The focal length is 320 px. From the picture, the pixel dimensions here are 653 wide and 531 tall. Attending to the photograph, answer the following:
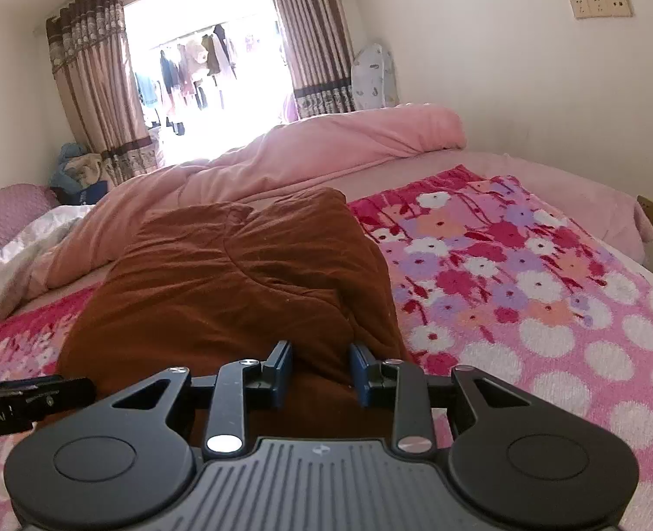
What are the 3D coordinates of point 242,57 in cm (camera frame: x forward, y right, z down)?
(245.5, -75.5, -190.5)

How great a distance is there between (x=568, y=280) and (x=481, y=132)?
4.684ft

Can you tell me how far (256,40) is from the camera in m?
2.384

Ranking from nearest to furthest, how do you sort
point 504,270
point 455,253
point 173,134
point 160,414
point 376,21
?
1. point 160,414
2. point 504,270
3. point 455,253
4. point 376,21
5. point 173,134

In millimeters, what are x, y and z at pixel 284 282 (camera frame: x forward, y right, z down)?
(170, -22, 9)

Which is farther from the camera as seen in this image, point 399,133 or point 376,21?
point 376,21

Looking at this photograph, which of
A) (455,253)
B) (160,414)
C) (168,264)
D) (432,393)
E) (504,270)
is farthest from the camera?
(455,253)

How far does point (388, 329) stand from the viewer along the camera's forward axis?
5.97 inches

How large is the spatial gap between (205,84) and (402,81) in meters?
1.861

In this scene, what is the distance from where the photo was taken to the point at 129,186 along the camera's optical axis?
756 millimetres

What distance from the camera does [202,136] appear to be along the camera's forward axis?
9.240 ft

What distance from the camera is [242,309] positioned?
15.2 cm

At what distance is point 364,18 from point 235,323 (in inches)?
108.49

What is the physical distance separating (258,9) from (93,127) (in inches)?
68.67

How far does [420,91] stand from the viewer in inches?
69.83

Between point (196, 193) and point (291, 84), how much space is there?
1845mm

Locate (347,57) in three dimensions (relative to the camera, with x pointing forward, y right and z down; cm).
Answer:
(213.7, 16.7, -160.3)

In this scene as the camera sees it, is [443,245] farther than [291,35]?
No

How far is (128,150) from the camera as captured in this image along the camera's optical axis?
6.485 ft

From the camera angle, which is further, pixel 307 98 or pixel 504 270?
pixel 307 98

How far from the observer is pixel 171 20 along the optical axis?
209.9 centimetres

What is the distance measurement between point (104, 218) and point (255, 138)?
49.6 cm

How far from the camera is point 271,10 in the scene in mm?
2066
